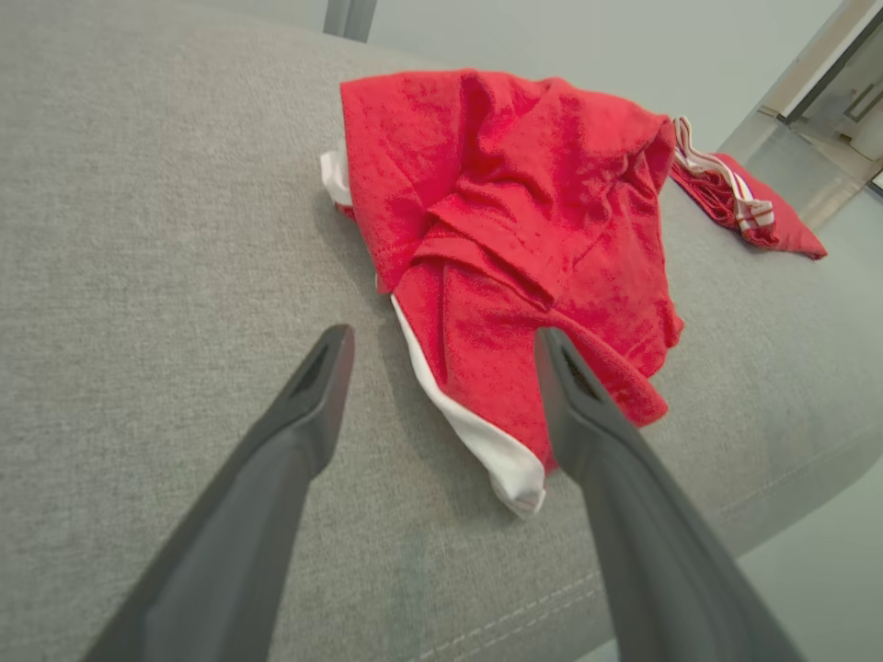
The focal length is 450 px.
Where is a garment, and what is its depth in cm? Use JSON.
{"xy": [516, 231], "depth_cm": 18.0}
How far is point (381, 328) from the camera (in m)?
0.195
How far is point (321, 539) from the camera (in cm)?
14.5
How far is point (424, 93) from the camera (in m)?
0.190
